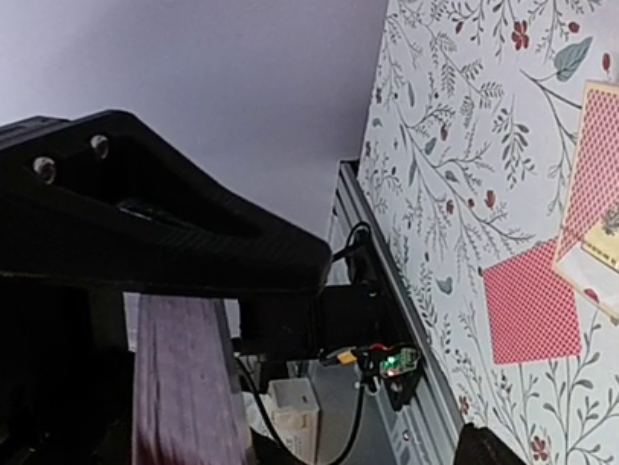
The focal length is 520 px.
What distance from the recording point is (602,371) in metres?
0.216

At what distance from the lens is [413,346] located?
0.430 metres

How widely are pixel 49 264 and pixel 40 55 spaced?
1.724 ft

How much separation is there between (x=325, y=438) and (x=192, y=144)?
19.13 inches

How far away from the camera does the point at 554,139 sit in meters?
0.251

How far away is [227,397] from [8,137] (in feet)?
0.273

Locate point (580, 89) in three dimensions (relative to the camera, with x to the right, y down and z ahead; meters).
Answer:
(0.134, -0.069, 0.227)

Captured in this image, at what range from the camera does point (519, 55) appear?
275 mm

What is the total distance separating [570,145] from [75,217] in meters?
0.233

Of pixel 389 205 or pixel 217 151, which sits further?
pixel 217 151

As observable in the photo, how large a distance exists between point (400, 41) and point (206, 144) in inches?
10.97

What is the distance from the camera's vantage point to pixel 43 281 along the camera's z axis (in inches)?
3.71

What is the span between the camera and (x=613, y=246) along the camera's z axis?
0.186 metres

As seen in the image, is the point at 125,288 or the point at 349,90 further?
the point at 349,90

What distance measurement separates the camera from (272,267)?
99mm

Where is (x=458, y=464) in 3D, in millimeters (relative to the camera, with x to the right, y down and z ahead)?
(30, 47, 95)

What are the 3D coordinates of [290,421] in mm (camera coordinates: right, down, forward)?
(-30, 302, 796)

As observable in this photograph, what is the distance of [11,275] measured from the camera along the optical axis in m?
0.092

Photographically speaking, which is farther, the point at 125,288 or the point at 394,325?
the point at 394,325

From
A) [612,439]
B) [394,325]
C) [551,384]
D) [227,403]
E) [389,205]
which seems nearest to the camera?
[227,403]

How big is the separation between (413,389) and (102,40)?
1.566 feet

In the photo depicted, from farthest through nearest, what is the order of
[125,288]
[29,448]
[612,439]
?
[612,439] → [29,448] → [125,288]

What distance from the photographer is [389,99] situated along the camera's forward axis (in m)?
0.486
